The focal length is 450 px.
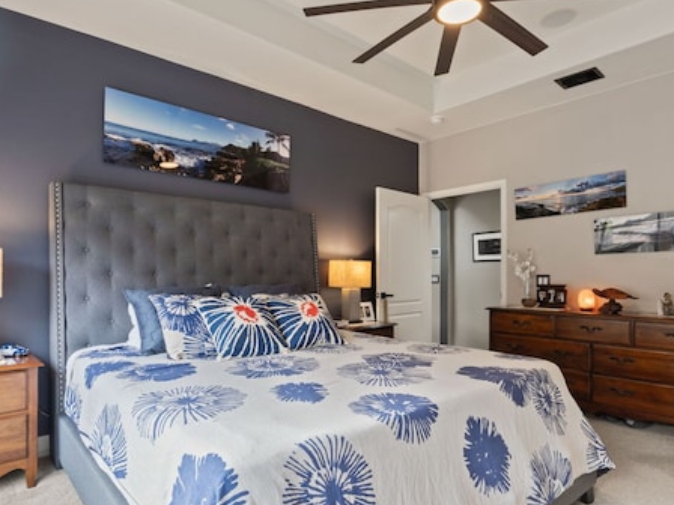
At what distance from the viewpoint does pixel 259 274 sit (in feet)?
11.5

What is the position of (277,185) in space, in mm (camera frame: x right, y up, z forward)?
(-526, 578, 3919)

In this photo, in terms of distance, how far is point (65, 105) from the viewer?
284 centimetres

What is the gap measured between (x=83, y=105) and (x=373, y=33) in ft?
7.16

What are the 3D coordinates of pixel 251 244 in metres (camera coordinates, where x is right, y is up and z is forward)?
(-0.68, 0.06, 3.50)

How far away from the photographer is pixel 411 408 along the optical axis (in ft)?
4.83

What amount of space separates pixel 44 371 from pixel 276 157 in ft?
7.84

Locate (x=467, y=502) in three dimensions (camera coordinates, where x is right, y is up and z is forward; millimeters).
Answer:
(432, -837, 1457)

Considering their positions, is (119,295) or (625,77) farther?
(625,77)

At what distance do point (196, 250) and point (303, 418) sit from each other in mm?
2142

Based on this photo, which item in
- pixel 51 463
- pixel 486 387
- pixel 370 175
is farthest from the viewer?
pixel 370 175

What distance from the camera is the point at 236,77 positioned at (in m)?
3.61

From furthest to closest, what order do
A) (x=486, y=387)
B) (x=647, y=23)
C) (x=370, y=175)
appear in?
(x=370, y=175) > (x=647, y=23) > (x=486, y=387)

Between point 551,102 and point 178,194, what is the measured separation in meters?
3.37

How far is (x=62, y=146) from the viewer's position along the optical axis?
2.81 meters

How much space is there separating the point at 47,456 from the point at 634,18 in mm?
4805

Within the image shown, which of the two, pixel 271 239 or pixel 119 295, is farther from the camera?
pixel 271 239

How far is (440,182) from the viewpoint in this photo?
203 inches

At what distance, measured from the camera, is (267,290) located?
10.4 ft

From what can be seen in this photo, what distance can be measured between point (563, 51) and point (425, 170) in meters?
1.96

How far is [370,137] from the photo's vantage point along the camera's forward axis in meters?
4.81

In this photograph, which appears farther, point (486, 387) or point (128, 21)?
point (128, 21)

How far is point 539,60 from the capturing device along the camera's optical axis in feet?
12.1
